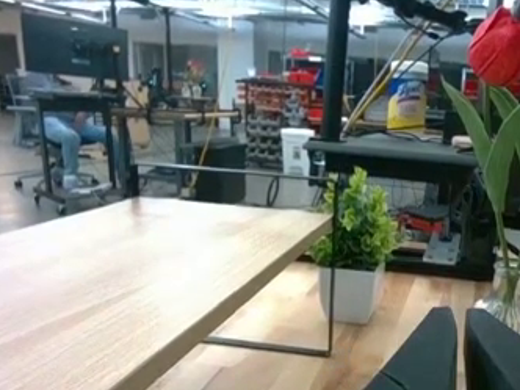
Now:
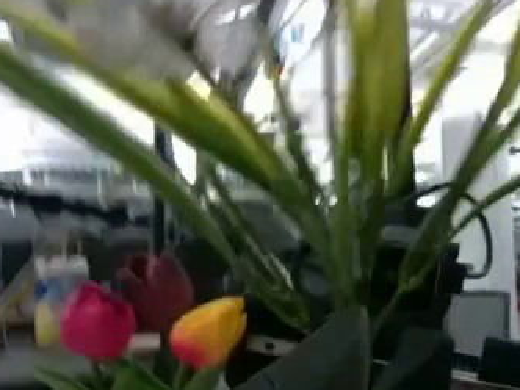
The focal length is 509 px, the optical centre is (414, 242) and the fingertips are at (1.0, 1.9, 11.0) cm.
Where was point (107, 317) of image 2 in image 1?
[517, 39]
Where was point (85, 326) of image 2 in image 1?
[496, 47]
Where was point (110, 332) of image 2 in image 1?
[516, 57]
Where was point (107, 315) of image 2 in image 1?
[517, 38]
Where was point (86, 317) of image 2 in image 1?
[498, 38]
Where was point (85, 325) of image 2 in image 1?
[496, 45]
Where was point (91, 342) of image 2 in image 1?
[499, 64]
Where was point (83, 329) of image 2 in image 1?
[494, 50]
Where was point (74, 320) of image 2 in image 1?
[485, 41]
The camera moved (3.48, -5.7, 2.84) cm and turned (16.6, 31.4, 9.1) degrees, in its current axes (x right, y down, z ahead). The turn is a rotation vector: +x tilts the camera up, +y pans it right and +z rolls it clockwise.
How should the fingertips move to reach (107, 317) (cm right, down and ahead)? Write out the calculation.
Match in image 1: (517, 39)
Lens distortion: small
Corrected for the turn = (517, 39) rotated by (-16.6, -31.4, -9.1) degrees = (209, 202)
Disparity in y = 202 − 317 = -115 px
Pixels from centre = 202 − 242 = -40 px
Depth = (focal length × move down − pixels from centre × move ahead) ÷ disparity = (509 × (-5.7) − (-40) × 2.84) ÷ (-115) = (-2901.3 − (-113.6)) ÷ (-115) = -2787.7 ÷ (-115) = 24.2 cm
Right of the camera ≈ -14.8 cm
Down from the camera ≈ 3.6 cm
Offset = (right, down, depth) − fingertips = (-14.8, 3.6, 24.2) − (1.0, 1.9, 11.0) = (-15.8, 1.7, 13.2) cm
If I closed now, would that point be between the fingertips? no
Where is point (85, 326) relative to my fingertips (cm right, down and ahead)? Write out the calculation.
Match in image 1: (496, 47)
Lens distortion: small
Corrected for the turn = (496, 47) rotated by (-16.6, -31.4, -9.1) degrees = (187, 210)
Disparity in y = 210 − 326 = -116 px
Pixels from centre = 210 − 242 = -32 px
Depth = (focal length × move down − pixels from centre × move ahead) ÷ disparity = (509 × (-5.7) − (-32) × 2.84) ÷ (-116) = (-2901.3 − (-90.88)) ÷ (-116) = -2810.42 ÷ (-116) = 24.2 cm
Right of the camera ≈ -15.9 cm
Down from the camera ≈ 4.1 cm
Offset = (right, down, depth) − fingertips = (-15.9, 4.1, 24.2) − (1.0, 1.9, 11.0) = (-16.9, 2.2, 13.2) cm
If I closed now, would that point be between the fingertips? no
